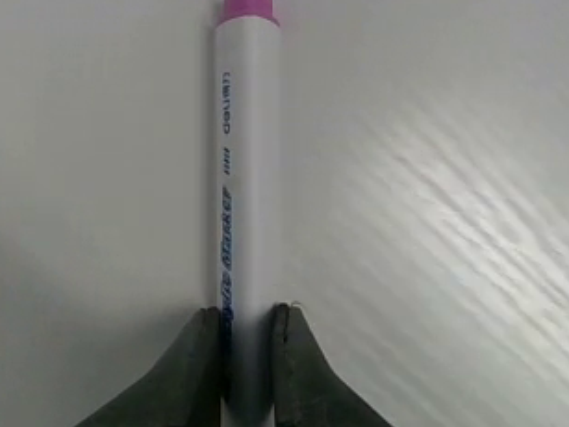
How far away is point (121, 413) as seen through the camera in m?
0.092

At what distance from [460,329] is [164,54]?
0.272 feet

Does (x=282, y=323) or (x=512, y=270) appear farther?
(x=512, y=270)

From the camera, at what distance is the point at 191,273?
14.6 centimetres

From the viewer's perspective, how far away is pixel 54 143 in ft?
0.470

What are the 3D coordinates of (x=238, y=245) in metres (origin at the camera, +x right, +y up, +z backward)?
(-0.009, -0.006, -0.142)

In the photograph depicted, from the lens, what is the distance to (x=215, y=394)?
0.121 metres

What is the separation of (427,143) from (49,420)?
0.309ft

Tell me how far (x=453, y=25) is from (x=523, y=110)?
0.023 m

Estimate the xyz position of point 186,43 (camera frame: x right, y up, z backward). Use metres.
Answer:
(-0.020, 0.034, -0.147)

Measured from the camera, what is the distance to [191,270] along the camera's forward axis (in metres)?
0.146

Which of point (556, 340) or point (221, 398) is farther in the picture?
point (556, 340)

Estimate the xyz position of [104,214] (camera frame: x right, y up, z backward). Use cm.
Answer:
(-3.5, 0.0, -14.4)

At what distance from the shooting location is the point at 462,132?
0.154m

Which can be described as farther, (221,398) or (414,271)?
(414,271)

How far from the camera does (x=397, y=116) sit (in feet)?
0.501

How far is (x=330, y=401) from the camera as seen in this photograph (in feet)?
0.314

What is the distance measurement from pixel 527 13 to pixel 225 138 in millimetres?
70

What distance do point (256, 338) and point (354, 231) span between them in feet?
0.098

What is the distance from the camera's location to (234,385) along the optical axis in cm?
14.1

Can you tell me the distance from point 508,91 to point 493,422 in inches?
2.75
